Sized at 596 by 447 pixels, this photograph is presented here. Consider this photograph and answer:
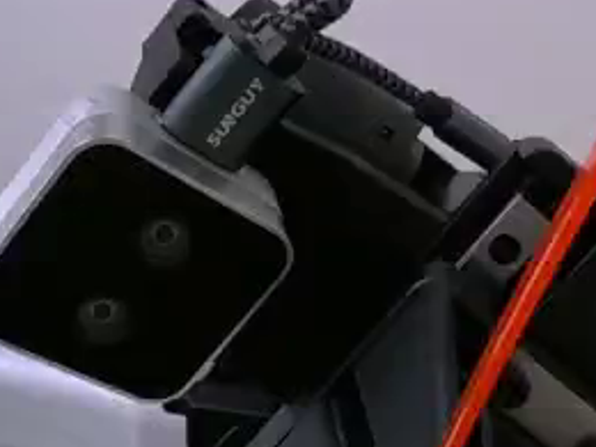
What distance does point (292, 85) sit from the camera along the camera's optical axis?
15.6cm

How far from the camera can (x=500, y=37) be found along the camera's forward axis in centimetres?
82.9

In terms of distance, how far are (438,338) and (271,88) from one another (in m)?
0.05

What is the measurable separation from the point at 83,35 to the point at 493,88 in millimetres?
377

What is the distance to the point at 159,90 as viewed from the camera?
164mm

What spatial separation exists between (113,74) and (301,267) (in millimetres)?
692

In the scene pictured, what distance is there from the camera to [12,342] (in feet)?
0.51

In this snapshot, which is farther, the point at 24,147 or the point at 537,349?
the point at 24,147

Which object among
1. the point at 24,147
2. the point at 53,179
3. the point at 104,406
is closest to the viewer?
the point at 53,179

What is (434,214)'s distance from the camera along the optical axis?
0.577 ft

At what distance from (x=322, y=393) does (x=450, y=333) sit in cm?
3.3

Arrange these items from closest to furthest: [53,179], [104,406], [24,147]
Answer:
1. [53,179]
2. [104,406]
3. [24,147]

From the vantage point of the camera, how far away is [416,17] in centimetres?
82.5

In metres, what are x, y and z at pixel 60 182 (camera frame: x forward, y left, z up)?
(0.145, 0.036, 0.006)

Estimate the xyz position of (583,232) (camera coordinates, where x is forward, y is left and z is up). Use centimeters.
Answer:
(16.0, -5.2, -0.2)

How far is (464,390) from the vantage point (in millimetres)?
134

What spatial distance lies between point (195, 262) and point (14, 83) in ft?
2.41

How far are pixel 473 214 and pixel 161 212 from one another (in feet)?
0.19

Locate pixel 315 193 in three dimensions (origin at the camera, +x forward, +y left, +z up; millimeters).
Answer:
(173, -4, 6)

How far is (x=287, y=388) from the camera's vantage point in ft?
0.61

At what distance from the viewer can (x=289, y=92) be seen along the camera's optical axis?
155mm

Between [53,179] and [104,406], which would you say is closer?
[53,179]

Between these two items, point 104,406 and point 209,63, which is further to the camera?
point 104,406
